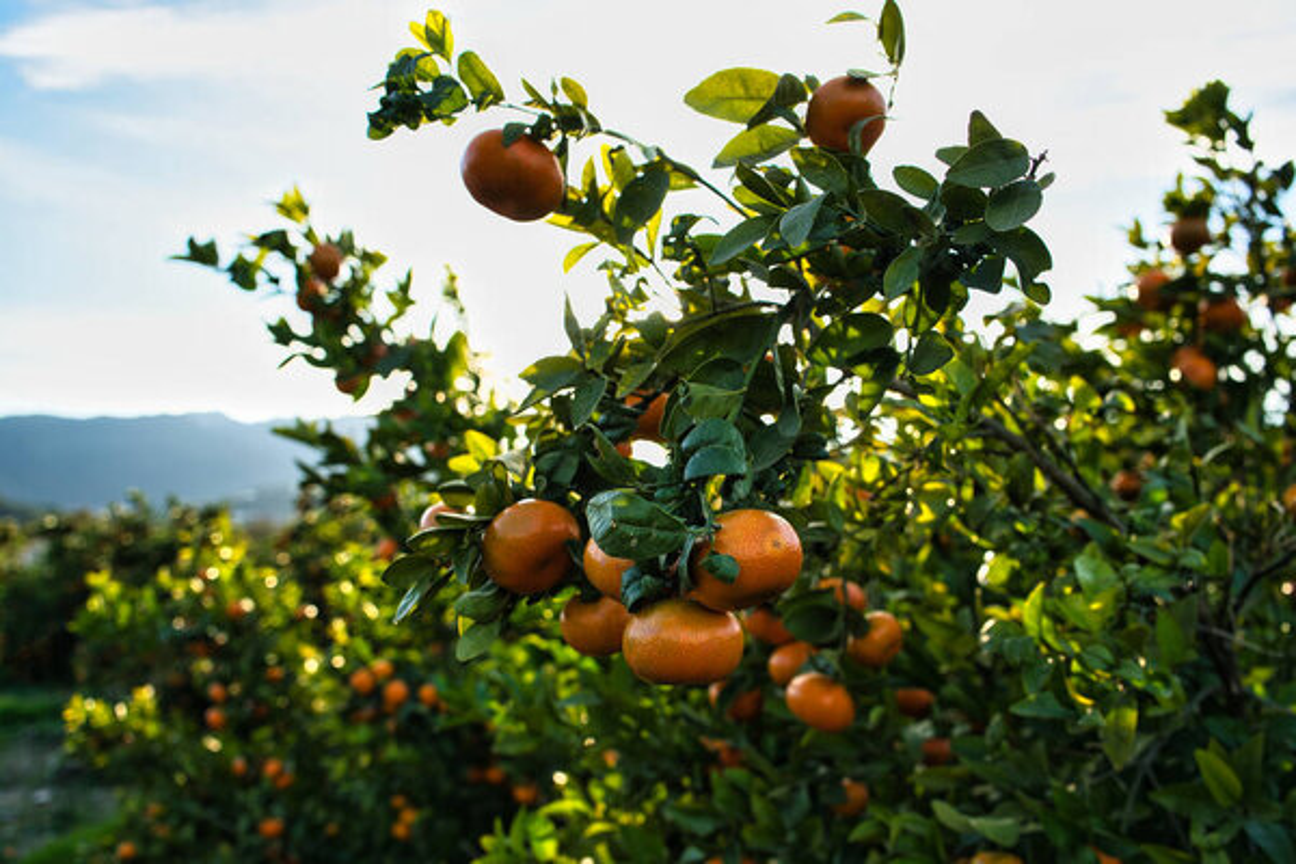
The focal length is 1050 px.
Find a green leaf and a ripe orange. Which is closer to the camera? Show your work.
Green leaf: at (733, 93), depth ≈ 66.6 cm
Ripe orange: at (683, 644), depth ≈ 54.8 cm
Depths: 54.8 < 66.6
Closer: ripe orange
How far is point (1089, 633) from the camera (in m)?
0.895
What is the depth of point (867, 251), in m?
0.638
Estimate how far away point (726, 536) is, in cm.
53.6
